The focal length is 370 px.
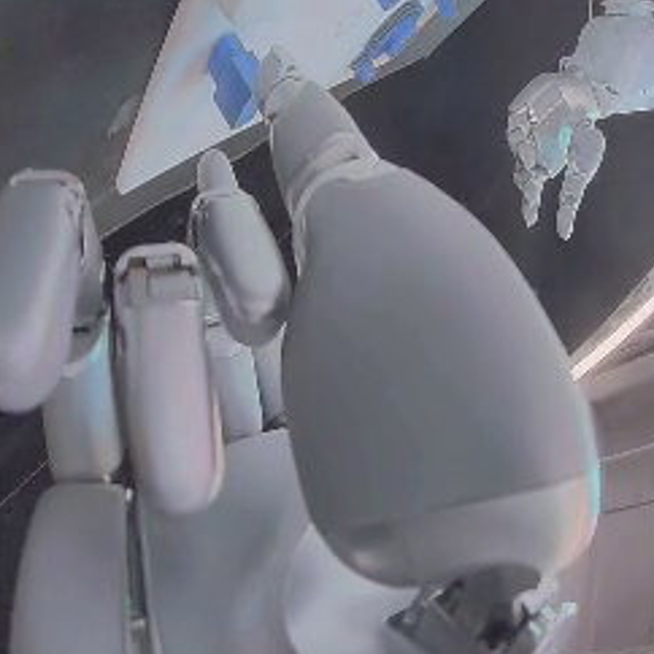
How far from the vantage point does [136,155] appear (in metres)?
0.148

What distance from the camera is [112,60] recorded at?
90 millimetres

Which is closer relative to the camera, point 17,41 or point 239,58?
point 17,41

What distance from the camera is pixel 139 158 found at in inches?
6.06

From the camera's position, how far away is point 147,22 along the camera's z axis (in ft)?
0.286

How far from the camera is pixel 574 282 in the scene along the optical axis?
3.863 ft

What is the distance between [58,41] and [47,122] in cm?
3.1

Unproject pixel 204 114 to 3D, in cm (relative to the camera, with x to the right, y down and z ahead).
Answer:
(-6.4, -8.5, 16.7)

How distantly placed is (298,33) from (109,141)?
10.4 cm

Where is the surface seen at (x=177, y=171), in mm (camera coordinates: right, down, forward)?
(-101, -79, 221)

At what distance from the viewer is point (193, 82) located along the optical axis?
13.1cm

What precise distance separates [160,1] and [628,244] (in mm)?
1553

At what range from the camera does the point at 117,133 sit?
0.131m

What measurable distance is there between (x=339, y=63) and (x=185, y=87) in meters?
0.186

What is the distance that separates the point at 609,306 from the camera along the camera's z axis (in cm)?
120.3

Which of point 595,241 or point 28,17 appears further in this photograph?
point 595,241

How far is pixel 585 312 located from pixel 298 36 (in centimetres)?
147.1

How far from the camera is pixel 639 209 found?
1023 mm

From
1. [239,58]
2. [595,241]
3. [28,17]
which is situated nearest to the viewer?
[28,17]

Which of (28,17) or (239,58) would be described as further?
(239,58)

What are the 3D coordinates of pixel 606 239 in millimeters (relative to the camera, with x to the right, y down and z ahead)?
(1021, -196, 1091)

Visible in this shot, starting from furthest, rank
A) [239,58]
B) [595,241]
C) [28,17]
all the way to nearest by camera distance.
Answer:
[595,241] → [239,58] → [28,17]

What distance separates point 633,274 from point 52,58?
165.7 cm
